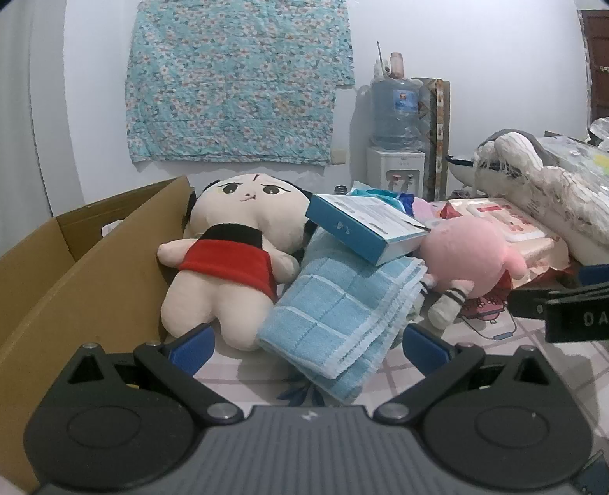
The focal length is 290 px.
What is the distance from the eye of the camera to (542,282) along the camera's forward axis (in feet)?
0.913

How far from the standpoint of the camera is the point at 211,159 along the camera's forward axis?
4.783 feet

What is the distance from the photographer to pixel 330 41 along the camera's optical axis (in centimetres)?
129.7

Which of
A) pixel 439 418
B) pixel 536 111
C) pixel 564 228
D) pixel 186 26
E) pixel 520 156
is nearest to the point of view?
pixel 439 418

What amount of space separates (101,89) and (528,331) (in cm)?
167.6

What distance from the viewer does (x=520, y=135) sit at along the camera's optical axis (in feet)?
1.207

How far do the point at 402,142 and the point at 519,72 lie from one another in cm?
110.4

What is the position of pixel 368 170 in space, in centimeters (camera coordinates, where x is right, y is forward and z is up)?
(34.3, 156.4, 41.8)

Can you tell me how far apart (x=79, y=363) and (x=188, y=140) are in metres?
1.547

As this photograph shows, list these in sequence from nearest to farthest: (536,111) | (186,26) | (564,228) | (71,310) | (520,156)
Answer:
(71,310)
(564,228)
(520,156)
(186,26)
(536,111)

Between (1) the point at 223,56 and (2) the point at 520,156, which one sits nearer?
(2) the point at 520,156

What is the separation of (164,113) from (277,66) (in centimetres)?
63.4

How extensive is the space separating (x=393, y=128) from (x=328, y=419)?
1485 mm

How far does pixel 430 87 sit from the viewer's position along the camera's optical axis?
1266 mm

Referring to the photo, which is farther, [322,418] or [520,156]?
[520,156]

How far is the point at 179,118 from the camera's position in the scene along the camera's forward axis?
1.361 meters

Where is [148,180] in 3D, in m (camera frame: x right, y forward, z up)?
(-0.849, 1.447, 0.369)

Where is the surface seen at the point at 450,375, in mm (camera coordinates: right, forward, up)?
(42, 73, -36)

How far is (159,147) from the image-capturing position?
1.385m

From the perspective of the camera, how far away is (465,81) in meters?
1.355

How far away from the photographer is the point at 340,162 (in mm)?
1582

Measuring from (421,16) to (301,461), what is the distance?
1891mm

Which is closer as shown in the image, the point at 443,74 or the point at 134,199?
the point at 134,199
